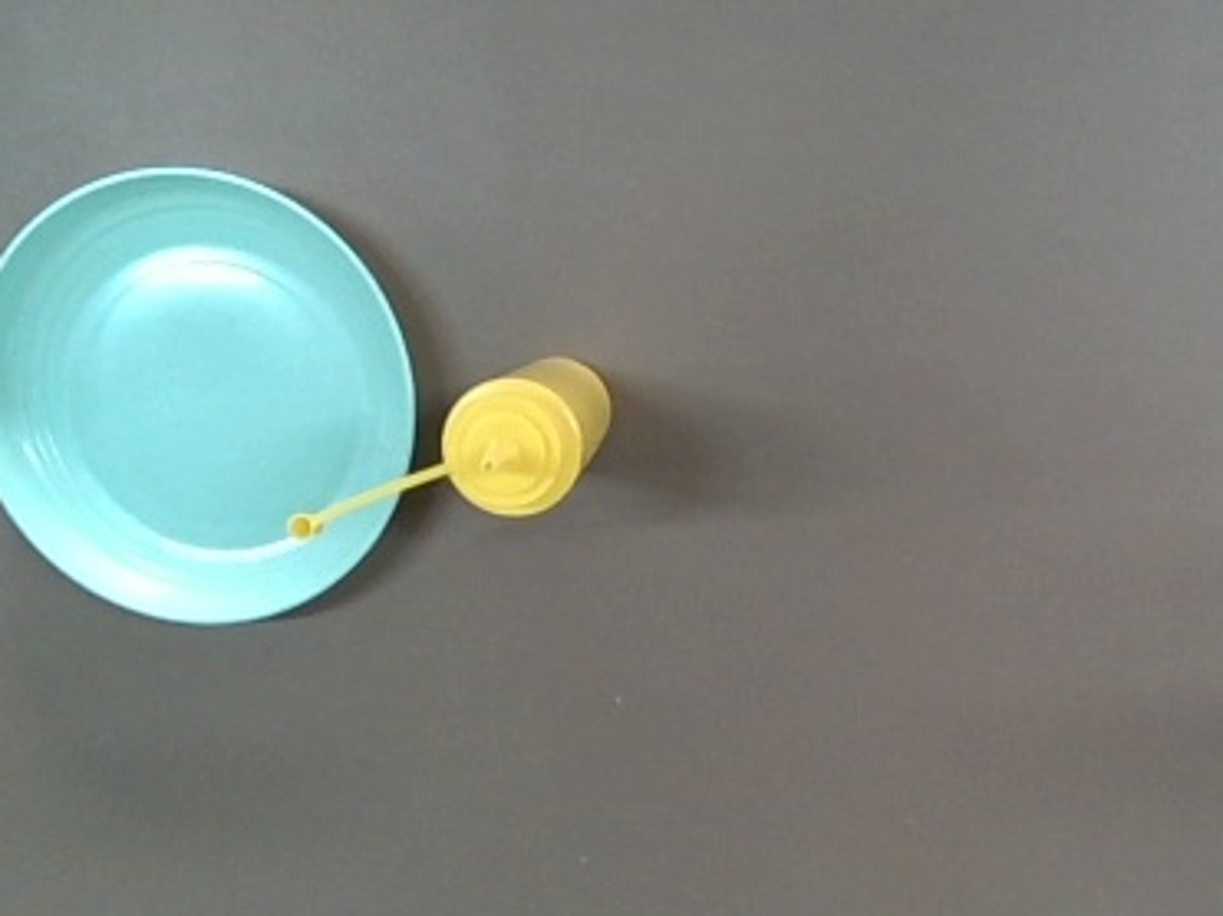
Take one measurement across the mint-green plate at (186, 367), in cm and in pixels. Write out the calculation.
True size ≈ 19.8 cm
Edges: (191, 169), (191, 621)
Size in the image = 621 - 169 = 452 px
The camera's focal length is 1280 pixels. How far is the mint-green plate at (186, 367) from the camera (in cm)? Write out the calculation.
Depth = focal length · true size / size in the image = 1280 · 19.8 / 452 = 56.1 cm
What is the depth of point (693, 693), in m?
0.598
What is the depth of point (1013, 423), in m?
0.569
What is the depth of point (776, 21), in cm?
54.0
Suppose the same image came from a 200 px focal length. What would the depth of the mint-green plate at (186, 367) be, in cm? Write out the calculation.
Depth = focal length · true size / size in the image = 200 · 19.8 / 452 = 8.8 cm
